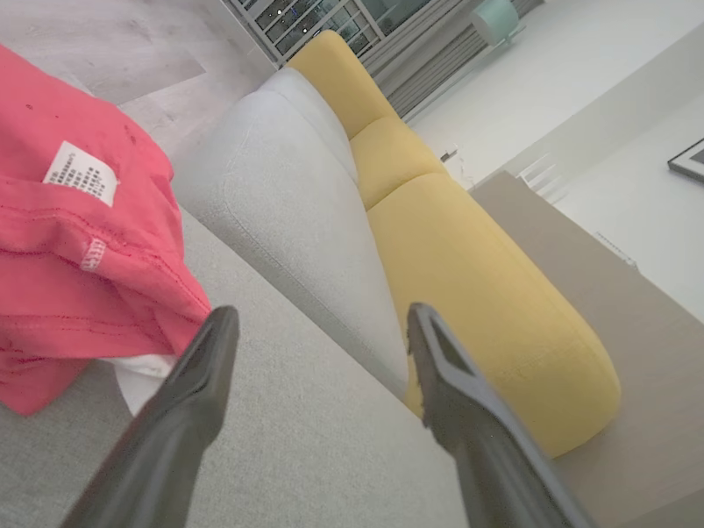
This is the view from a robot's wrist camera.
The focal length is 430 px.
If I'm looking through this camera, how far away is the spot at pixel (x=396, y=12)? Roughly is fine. 3.7 m.
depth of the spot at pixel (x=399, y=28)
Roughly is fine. 3.5 m.
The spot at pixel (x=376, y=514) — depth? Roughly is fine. 0.4 m.
